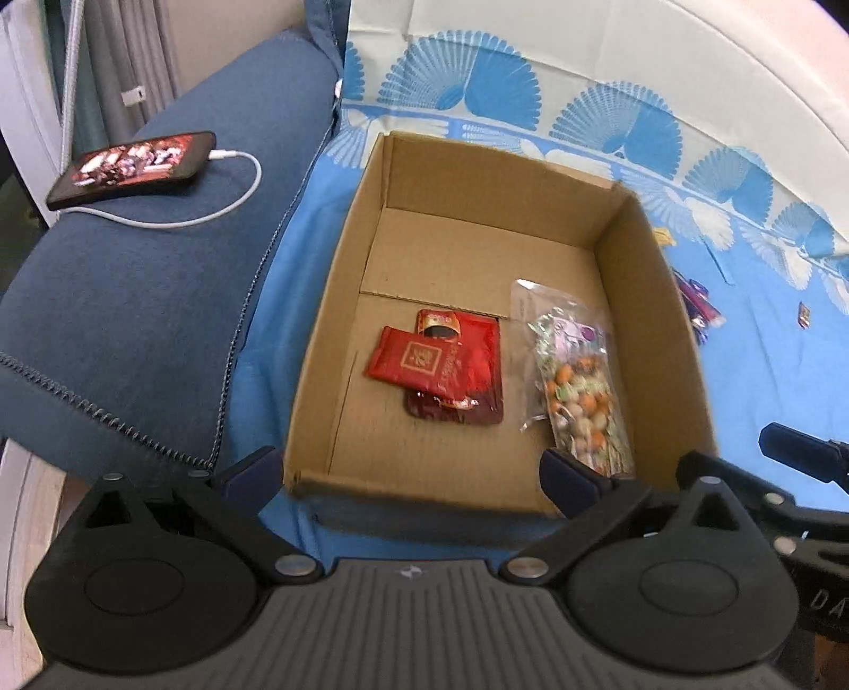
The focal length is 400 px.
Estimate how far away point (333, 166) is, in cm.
51.4
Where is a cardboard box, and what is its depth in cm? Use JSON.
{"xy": [446, 221], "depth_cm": 43.2}
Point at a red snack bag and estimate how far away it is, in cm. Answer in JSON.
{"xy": [408, 360], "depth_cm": 31.7}
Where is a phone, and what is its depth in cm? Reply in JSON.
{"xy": [160, 164], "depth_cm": 24.0}
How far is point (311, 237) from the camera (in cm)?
43.8
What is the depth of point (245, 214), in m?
0.304
